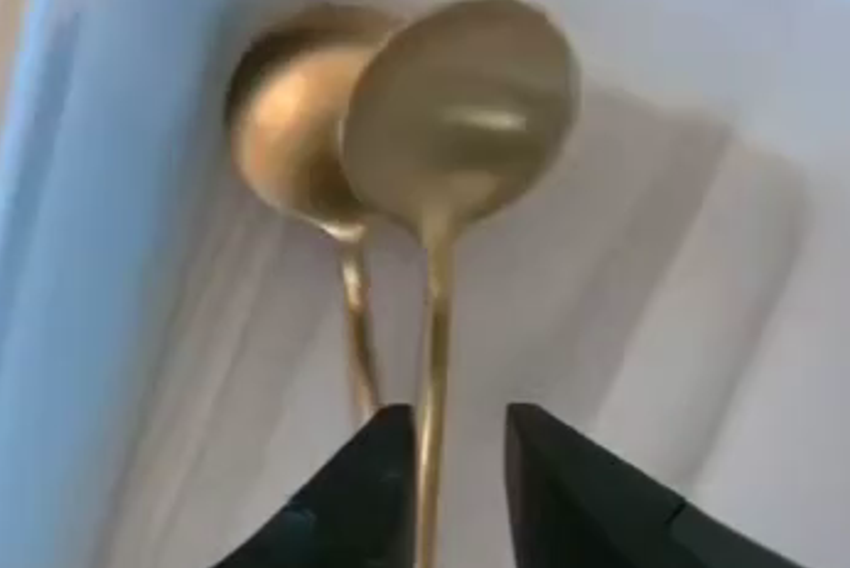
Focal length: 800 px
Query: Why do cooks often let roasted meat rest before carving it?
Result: Resting helps the meat keep more of its juices when it is cut.
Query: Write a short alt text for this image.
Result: Two gold spoons near a robot gripper
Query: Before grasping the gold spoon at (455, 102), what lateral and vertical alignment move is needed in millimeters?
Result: left by 0, then up by 42
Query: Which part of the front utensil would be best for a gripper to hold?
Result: Its thin, straight handle
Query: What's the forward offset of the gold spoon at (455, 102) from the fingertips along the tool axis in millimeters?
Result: 33
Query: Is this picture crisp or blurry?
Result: Somewhat blurry
